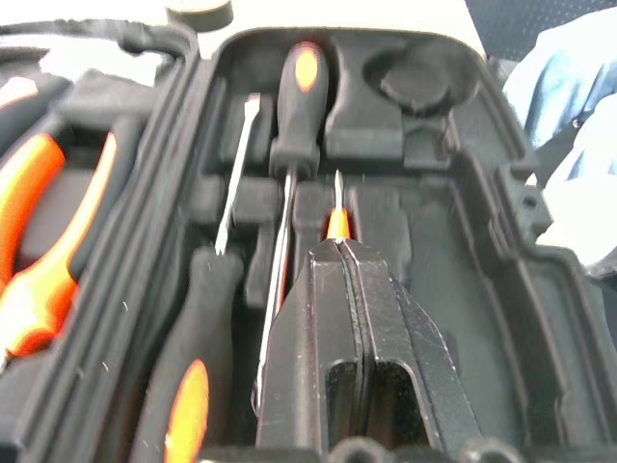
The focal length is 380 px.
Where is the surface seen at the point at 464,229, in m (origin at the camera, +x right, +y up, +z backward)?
(0.065, 0.002, -0.158)

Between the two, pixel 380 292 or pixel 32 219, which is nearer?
pixel 380 292

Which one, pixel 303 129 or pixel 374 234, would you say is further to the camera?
pixel 303 129

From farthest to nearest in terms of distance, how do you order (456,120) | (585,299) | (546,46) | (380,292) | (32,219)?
(546,46) → (456,120) → (32,219) → (585,299) → (380,292)

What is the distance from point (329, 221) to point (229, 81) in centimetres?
10.3

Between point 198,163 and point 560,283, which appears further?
point 198,163

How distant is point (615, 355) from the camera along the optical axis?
0.107m

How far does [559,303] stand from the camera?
0.119m

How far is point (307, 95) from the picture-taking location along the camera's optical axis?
0.585 ft

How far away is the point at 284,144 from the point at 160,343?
9.0 centimetres

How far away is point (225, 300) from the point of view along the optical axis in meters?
0.121

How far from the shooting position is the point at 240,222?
140 millimetres

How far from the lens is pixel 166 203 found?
138mm

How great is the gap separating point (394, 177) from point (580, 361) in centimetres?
9.7

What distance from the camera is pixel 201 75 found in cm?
18.4

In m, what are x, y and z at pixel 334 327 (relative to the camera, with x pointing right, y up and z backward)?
(0.005, -0.017, -0.069)

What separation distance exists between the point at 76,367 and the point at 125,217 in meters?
0.052

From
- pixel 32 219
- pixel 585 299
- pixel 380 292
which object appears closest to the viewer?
pixel 380 292

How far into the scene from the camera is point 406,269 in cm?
12.7

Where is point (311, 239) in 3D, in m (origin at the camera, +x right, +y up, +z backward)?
(0.001, -0.002, -0.137)

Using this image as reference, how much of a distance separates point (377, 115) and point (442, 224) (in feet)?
0.190

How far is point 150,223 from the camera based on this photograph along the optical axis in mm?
133

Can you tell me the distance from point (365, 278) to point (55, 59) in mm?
208
